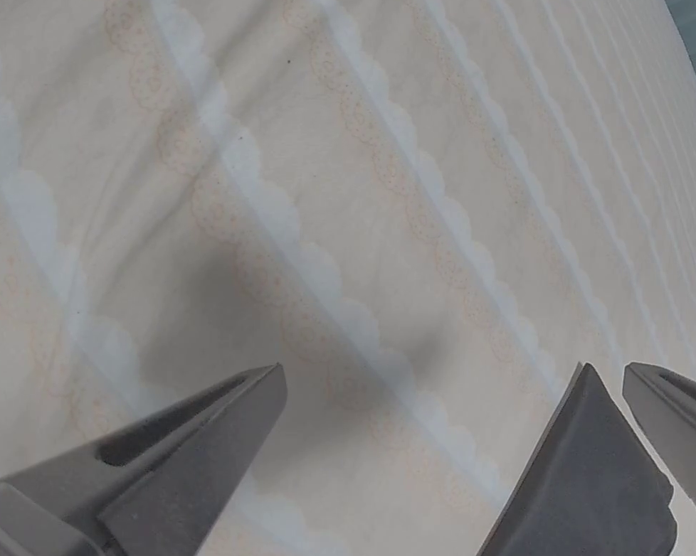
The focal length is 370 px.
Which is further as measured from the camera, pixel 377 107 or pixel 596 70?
pixel 596 70

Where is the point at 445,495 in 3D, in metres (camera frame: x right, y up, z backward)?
(0.043, -0.113, -0.177)

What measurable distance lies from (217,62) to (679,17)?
62.22 inches

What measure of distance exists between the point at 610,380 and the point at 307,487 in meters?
0.250

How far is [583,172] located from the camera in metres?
0.250

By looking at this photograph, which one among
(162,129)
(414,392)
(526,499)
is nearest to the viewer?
(162,129)

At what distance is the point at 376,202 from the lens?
168 millimetres

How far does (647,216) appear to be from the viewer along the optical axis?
311 mm

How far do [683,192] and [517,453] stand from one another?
507mm

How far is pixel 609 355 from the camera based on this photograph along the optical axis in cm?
25.4

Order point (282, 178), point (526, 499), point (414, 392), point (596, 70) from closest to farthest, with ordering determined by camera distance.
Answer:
point (282, 178)
point (414, 392)
point (526, 499)
point (596, 70)

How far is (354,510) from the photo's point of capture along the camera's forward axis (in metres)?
0.155

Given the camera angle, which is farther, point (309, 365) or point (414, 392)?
point (414, 392)

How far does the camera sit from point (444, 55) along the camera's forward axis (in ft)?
0.614

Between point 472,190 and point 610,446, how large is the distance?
22.7 centimetres

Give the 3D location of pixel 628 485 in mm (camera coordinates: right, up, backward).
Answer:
(218, -193, -243)

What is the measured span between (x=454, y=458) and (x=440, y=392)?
0.038m

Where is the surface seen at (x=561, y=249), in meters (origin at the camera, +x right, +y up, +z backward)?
(0.147, 0.015, -0.230)

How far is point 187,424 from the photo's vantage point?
0.248 ft

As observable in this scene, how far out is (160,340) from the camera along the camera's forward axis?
0.128 meters

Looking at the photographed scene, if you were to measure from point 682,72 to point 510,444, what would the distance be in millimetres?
954

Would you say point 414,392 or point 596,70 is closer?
point 414,392

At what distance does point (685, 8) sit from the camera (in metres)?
0.699
